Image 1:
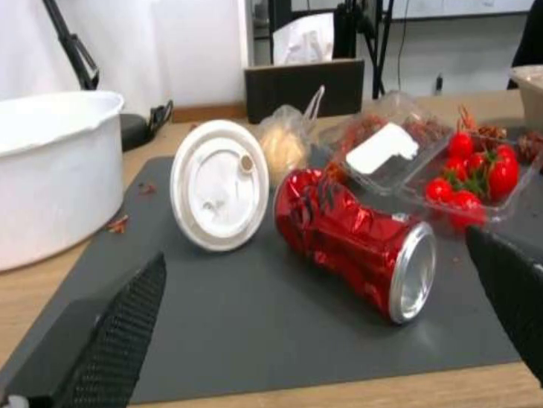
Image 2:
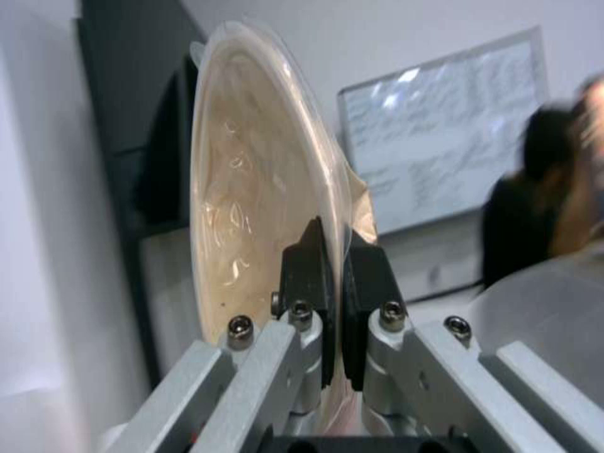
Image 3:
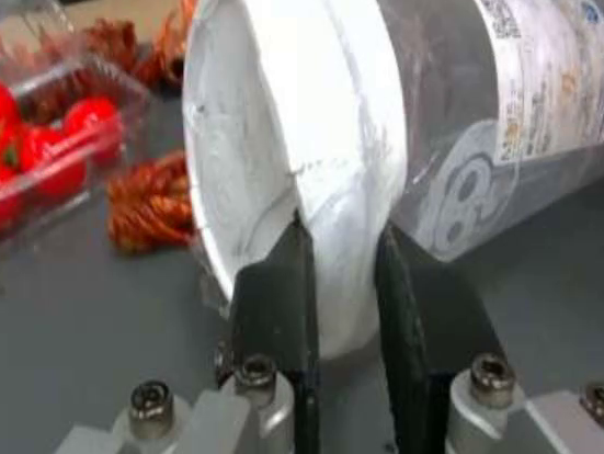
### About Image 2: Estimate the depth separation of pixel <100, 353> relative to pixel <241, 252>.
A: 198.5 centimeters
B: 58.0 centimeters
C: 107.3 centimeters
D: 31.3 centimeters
B: 58.0 centimeters

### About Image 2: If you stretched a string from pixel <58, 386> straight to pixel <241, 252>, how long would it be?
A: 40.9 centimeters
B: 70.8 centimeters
B: 70.8 centimeters

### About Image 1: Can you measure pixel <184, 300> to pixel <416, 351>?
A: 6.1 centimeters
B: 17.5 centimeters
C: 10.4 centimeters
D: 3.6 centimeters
B: 17.5 centimeters

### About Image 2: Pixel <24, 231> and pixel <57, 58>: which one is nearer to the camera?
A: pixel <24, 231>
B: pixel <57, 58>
A: pixel <24, 231>

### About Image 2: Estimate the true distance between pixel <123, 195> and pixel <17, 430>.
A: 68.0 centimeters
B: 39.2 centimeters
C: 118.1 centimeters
B: 39.2 centimeters

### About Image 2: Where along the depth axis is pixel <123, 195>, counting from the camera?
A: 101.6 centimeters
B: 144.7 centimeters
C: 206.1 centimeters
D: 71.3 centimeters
D: 71.3 centimeters

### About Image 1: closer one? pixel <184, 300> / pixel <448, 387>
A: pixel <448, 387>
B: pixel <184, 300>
A: pixel <448, 387>

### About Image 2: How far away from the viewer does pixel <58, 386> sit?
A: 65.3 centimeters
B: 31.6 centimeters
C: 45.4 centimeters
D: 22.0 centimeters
A: 65.3 centimeters

